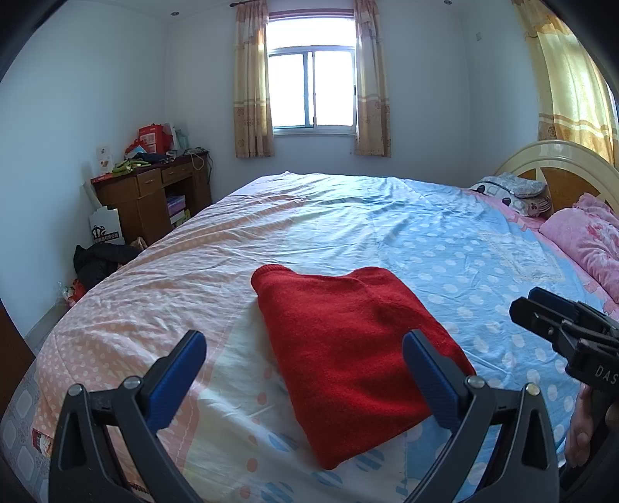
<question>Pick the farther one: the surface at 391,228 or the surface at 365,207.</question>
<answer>surface at 365,207</answer>
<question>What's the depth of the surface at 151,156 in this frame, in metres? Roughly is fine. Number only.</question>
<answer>1.4</answer>
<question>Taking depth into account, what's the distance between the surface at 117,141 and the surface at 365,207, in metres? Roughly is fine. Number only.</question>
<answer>2.2</answer>
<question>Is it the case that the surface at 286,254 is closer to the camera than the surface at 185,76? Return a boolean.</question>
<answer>true</answer>
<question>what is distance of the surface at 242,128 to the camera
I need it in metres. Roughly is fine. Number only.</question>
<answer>2.0</answer>
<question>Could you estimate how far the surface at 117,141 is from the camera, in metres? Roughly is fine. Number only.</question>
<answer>1.5</answer>
